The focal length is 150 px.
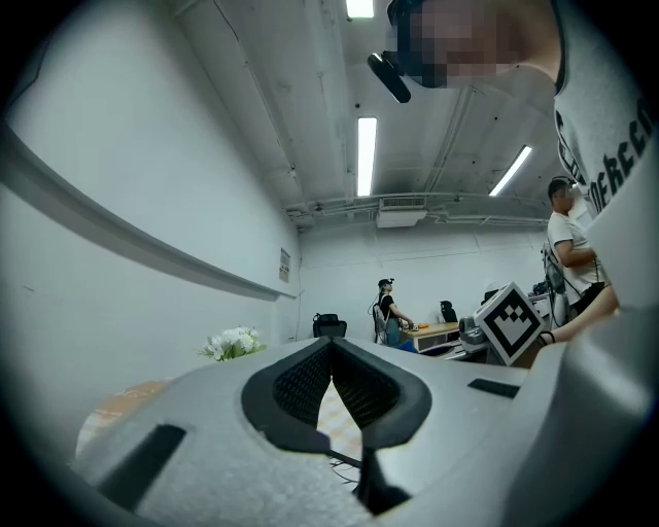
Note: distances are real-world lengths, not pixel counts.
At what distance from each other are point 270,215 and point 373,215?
222.8 cm

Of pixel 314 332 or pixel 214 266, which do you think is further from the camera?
pixel 314 332

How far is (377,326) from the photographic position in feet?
7.793

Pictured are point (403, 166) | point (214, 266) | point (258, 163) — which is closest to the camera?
point (214, 266)

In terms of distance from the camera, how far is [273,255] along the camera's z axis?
2264mm

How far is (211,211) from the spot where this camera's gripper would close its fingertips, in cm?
154.4

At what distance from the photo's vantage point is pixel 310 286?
3189 millimetres

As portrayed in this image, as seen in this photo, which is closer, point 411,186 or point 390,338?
point 390,338

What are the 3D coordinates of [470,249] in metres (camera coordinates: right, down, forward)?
(3.368, -0.261, 2.962)

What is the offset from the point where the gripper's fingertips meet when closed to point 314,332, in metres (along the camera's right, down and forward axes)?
(-0.223, 1.025, 2.064)

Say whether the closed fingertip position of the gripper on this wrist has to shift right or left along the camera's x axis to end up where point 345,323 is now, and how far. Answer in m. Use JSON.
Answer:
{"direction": "right", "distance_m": 0.226}

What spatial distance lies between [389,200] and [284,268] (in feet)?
7.519

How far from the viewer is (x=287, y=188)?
249.1 centimetres

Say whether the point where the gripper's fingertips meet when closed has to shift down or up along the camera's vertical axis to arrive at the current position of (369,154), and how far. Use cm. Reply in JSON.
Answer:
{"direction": "up", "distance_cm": 132.5}

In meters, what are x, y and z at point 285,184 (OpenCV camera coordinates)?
(-0.724, -1.271, 2.400)

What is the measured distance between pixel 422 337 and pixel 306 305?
2.156 m

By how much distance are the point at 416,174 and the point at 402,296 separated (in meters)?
2.414

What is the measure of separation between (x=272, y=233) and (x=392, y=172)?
2.371 meters

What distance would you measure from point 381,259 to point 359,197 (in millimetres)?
1432

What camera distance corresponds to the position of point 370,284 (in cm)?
305.7

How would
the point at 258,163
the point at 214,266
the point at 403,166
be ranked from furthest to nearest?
the point at 403,166, the point at 258,163, the point at 214,266

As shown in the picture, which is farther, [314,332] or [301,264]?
[301,264]

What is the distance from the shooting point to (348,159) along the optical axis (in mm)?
2135

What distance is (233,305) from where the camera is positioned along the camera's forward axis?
151.7cm

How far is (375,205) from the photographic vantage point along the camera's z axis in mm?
2960

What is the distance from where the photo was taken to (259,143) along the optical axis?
5.399 ft

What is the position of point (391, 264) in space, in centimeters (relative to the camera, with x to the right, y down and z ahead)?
(131.7, 7.4, 312.9)
